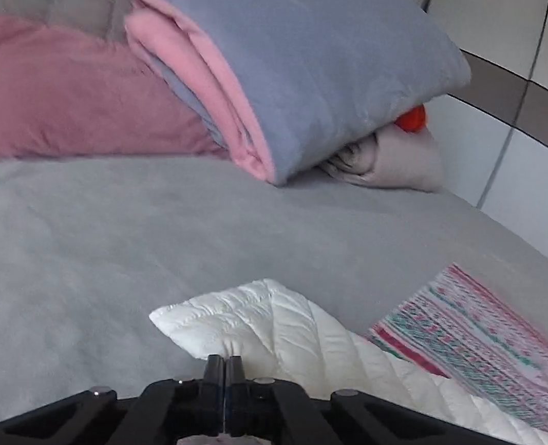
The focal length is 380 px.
Depth of the grey bedspread near (27, 260) from the viewer? I need it in inches.
roughly 8.6 inches
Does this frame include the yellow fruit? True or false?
false
Now find how far the spot at (16, 344) is from the spot at (503, 44). I need it in inches.
roughly 93.0 inches
What's the spatial distance between the spot at (212, 419) and the spot at (330, 119)? I need it in inches.
roughly 21.2 inches
Where in the image do you see the pink pillow, and how far from the camera (in inches)?
(68, 91), 17.3 inches
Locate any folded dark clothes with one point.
I don't see any folded dark clothes in this image.
